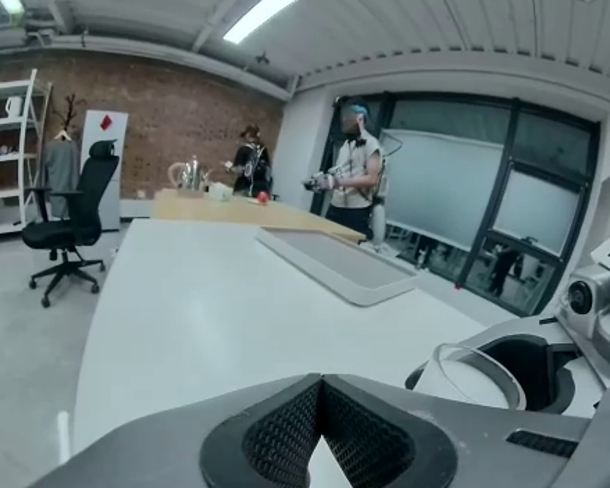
Camera distance of point (409, 244)?
=> Approx. 8 ft.
Work out how far point (468, 273) is from the camera's viewpoint.
=> Approx. 6 ft.
I want to know how far point (482, 301) is from the camera.
=> Approx. 6 ft.
Measure point (332, 282) to point (462, 303), straight line.
=> Approx. 6 ft.
Distance from point (321, 275) to point (409, 244)?
=> Approx. 8 ft.
Using depth, how far is point (482, 301) from point (468, 273)?
=> Approx. 1 ft.
Camera-to-point (462, 303) range?
=> Approx. 5 ft.
So which is further, point (332, 282) or point (359, 344)?
=> Point (332, 282).
